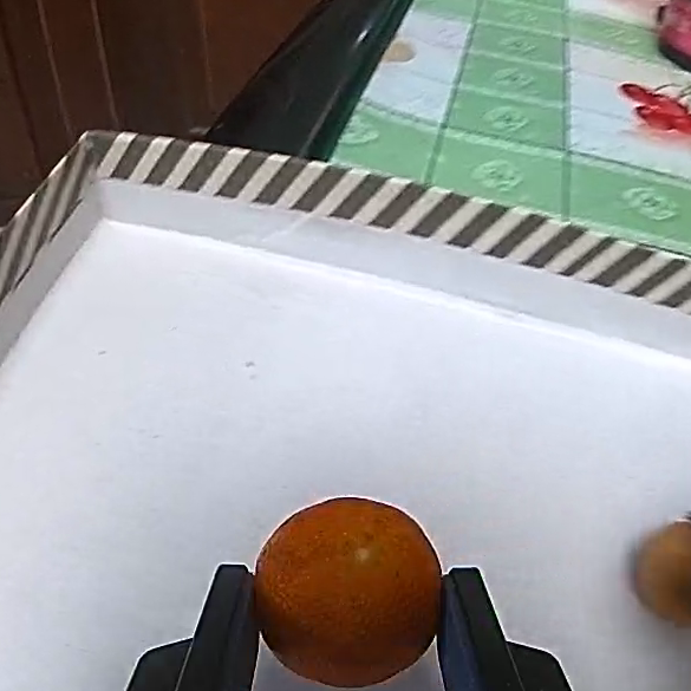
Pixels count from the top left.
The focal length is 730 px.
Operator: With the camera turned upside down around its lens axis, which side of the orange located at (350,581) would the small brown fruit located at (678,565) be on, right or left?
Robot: left
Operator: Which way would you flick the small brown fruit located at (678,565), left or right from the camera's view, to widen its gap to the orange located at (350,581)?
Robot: right
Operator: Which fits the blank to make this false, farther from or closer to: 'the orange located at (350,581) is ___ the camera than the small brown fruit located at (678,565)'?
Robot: farther from
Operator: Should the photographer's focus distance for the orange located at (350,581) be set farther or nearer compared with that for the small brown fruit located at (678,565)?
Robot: nearer
